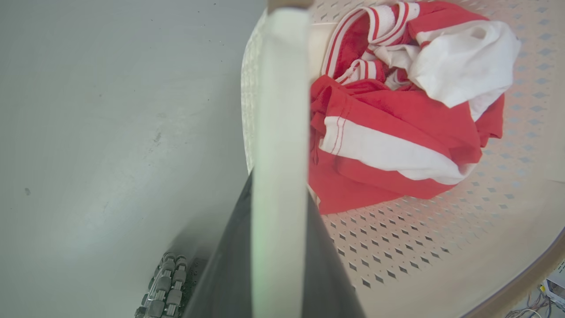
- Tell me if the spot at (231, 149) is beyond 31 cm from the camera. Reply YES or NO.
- YES
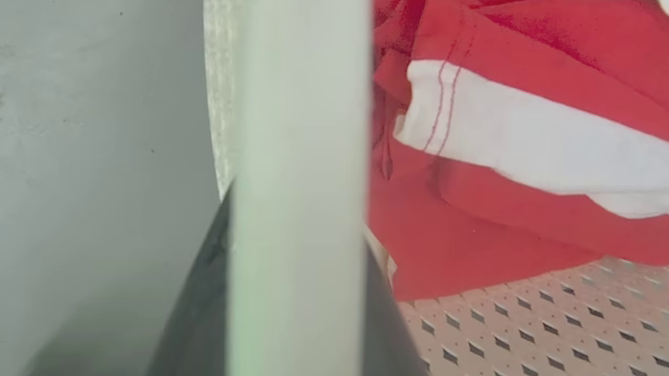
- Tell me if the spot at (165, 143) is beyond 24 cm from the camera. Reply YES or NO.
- YES
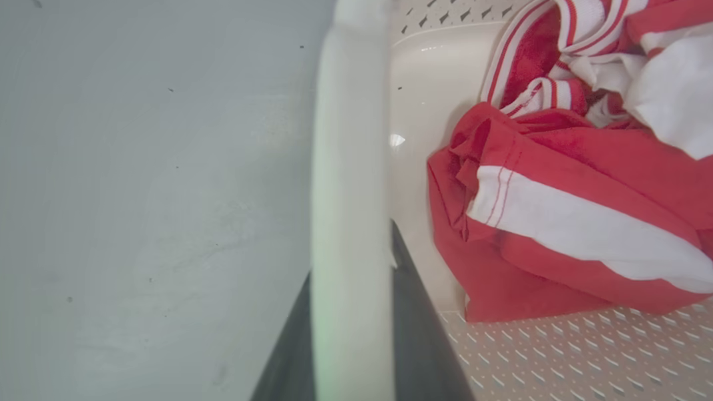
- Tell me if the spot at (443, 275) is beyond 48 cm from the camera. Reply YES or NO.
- NO
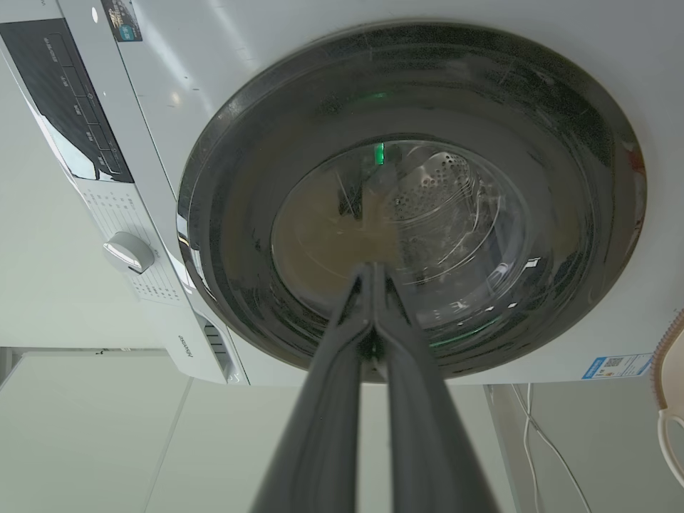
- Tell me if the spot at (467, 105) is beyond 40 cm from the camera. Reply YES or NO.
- NO
